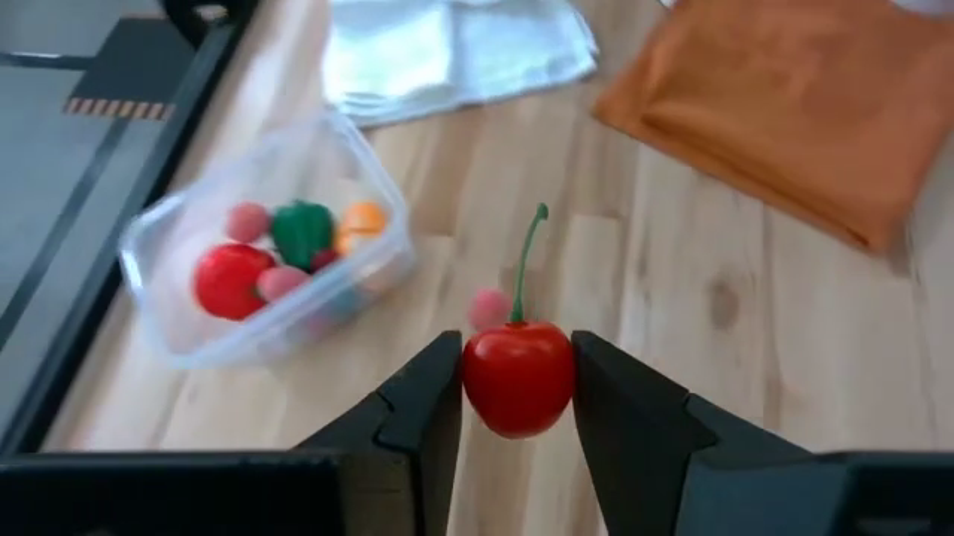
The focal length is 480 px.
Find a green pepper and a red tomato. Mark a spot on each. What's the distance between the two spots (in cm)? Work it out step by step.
Green pepper: at (303, 221), depth: about 34.9 cm
Red tomato: at (233, 262), depth: about 33.4 cm
Offset across the image: about 5.3 cm
Depth offset = 34.9 - 33.4 = 1.5 cm
Total distance = sqrt(offset across the image^2 + depth offset^2) = sqrt(5.3^2 + 1.5^2) = 5.5 cm
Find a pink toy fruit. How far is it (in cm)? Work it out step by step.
Location: (249, 218)
Edge pixels: (248, 203), (248, 241)
Apparent size = 241 - 203 = 38 px
Actual size: about 2.7 cm
Distance = focal length * actual size / apparent size = 480 * 2.7 / 38 = 34.1 cm
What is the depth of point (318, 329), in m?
0.345
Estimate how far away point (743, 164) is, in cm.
34.8
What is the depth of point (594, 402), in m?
0.088
